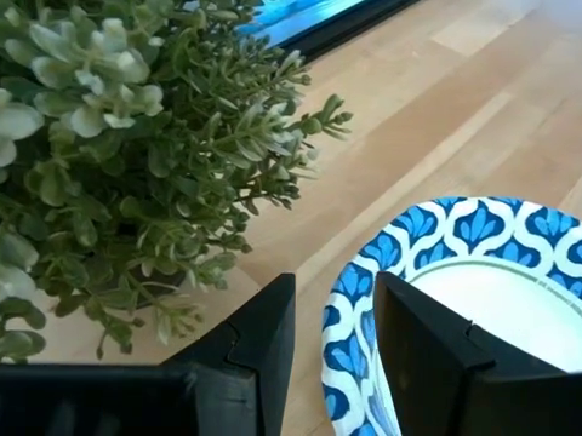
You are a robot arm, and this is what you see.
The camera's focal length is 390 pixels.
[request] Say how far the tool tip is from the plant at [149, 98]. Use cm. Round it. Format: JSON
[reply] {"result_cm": 7}
